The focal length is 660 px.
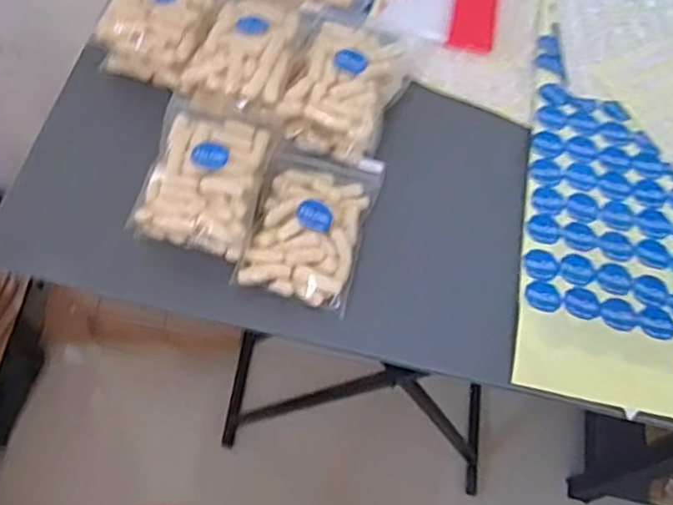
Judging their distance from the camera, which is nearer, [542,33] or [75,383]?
[542,33]

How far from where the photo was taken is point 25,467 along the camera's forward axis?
1.465 m

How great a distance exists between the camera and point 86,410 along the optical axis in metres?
1.518

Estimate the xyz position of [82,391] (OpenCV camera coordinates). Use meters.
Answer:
(-0.606, 0.331, 1.510)

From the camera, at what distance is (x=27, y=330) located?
49.91 inches

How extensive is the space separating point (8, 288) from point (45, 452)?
466 millimetres

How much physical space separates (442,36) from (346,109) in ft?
0.568

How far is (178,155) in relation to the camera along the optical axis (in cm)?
51.9

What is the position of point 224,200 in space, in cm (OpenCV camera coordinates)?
(-8.8, -4.0, 50.7)

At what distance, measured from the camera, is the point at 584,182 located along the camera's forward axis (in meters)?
0.606

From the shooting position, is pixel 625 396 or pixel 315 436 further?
pixel 315 436

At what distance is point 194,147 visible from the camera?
0.517m

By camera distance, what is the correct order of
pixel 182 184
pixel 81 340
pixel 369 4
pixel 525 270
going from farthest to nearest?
pixel 81 340, pixel 369 4, pixel 525 270, pixel 182 184

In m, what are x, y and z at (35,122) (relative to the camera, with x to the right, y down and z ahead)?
(-0.548, -0.235, 1.161)

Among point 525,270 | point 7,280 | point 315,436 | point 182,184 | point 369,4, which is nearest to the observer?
point 182,184

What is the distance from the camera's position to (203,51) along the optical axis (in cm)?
57.4

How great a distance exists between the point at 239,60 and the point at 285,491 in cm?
131.6

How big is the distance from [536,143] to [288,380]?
1.033 m

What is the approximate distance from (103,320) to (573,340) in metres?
1.203

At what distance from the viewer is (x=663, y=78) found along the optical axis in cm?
68.1

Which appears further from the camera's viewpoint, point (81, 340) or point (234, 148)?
point (81, 340)

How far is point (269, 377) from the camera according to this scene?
60.58 inches

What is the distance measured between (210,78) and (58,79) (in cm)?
72.8
